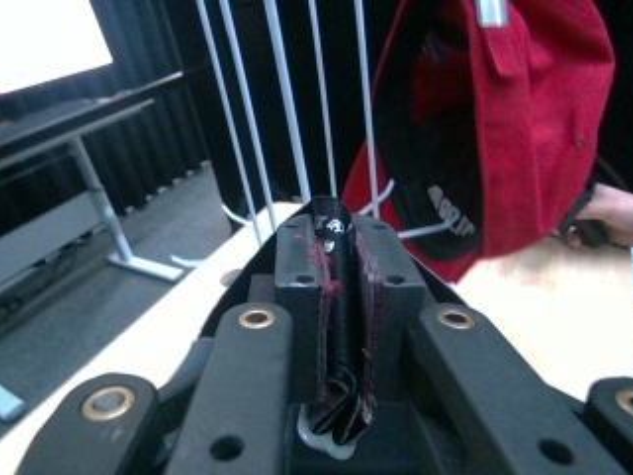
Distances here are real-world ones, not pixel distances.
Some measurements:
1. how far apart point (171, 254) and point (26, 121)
Approx. 83.3 centimeters
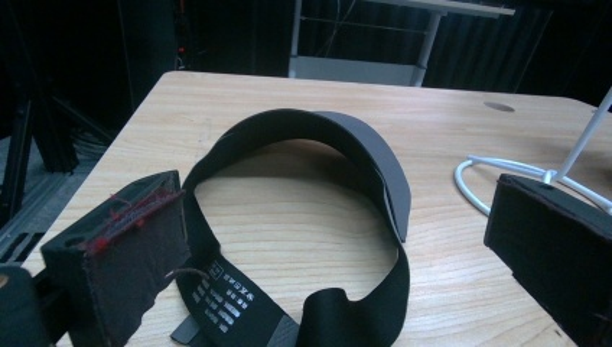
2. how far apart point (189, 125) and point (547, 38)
Approx. 156.8 centimeters
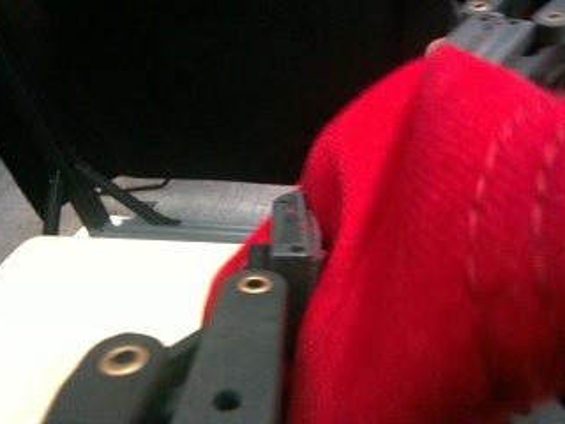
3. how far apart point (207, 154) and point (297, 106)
Approx. 38.6 centimeters
